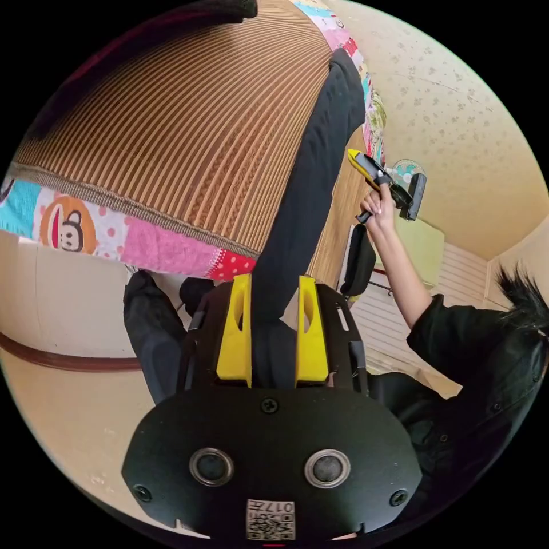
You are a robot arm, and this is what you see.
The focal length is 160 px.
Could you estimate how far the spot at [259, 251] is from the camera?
That's 28.1 centimeters.
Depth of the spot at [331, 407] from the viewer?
The spot at [331, 407] sits about 4.4 centimeters away.
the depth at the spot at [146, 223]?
Roughly 13.4 centimeters from the viewpoint.
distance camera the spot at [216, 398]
Roughly 4.7 centimeters.
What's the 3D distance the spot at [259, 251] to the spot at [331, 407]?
Straight line: 26.0 centimeters.
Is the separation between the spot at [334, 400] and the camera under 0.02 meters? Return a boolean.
false
